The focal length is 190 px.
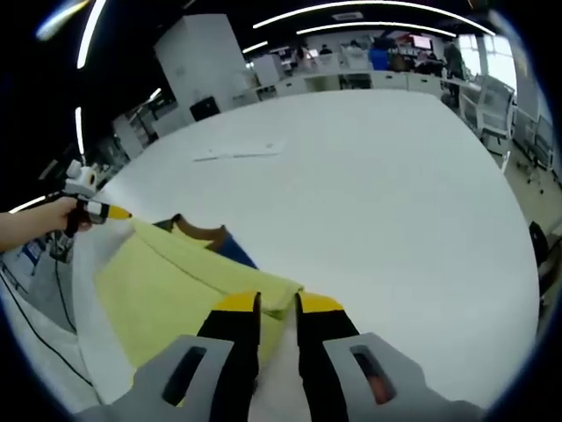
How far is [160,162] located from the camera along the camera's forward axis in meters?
0.69

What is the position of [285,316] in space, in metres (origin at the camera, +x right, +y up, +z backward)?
(0.006, -0.084, -0.132)

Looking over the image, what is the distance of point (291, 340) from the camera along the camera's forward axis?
0.12 metres

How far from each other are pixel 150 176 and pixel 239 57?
130.01 inches

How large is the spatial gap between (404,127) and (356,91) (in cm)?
44.8

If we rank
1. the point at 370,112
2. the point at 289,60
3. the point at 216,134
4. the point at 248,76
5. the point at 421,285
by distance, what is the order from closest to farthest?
the point at 421,285 < the point at 370,112 < the point at 216,134 < the point at 248,76 < the point at 289,60

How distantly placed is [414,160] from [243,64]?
3.65 meters

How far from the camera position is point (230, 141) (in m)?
0.49

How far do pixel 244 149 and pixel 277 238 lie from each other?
11.22 inches

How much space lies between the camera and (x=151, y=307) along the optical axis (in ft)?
0.54

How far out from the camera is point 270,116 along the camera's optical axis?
58.2 cm

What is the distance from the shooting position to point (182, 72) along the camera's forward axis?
2.21 m

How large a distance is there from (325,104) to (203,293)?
2.046ft

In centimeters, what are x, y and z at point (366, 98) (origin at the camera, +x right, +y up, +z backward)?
(30.7, 39.6, -50.6)

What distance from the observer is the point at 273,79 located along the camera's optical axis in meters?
1.95

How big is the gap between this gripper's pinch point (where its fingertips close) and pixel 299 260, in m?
0.04

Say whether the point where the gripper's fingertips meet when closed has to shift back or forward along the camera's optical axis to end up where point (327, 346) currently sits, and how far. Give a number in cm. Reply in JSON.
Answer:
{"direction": "back", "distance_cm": 6.9}

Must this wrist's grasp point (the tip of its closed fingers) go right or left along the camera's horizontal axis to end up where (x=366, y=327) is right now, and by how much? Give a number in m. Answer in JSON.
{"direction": "right", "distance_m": 0.054}

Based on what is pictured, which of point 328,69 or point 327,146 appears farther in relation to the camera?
point 328,69

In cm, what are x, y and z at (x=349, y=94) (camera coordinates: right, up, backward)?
(28.1, 46.0, -58.6)

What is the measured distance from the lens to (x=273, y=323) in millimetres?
127

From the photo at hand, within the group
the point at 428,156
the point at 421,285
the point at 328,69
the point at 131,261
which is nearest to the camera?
the point at 421,285

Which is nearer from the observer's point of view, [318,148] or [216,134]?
[318,148]

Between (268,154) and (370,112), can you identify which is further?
(370,112)

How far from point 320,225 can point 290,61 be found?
5.17m

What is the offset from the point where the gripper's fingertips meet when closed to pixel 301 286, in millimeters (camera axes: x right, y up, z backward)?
(7, -3, -9)

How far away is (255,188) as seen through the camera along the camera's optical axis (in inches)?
10.94
